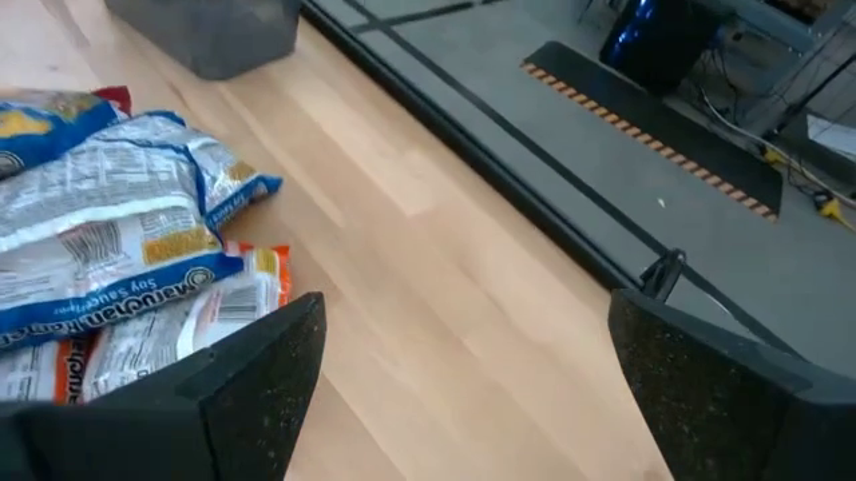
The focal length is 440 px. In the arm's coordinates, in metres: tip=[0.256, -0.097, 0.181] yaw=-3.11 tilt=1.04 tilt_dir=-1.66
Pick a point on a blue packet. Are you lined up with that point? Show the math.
Blue packet: pixel (102, 219)
Where the gripper would land if it went straight down: (379, 465)
Offset right in the picture ≈ -0.167 m
Offset up in the picture ≈ 0.097 m
Picture right, in the arm's axes = (cos(yaw), sin(yaw)) = (cos(-3.11), sin(-3.11)) = (-1.000, -0.032)
Picture up, in the arm's axes = (-sin(yaw), cos(yaw)) = (0.032, -1.000)
Move = offset right * picture right + offset up * picture up = -0.167 * (-1.000, -0.032) + 0.097 * (0.032, -1.000) = (0.170, -0.092) m
New position = tip + move = (0.256, -0.097) + (0.170, -0.092) = (0.426, -0.189) m
Length of the move = sqrt(0.170^2 + (-0.092)^2) = 0.193 m
Lined up (within 0.02 m)? 0.193 >= 0.02, so no
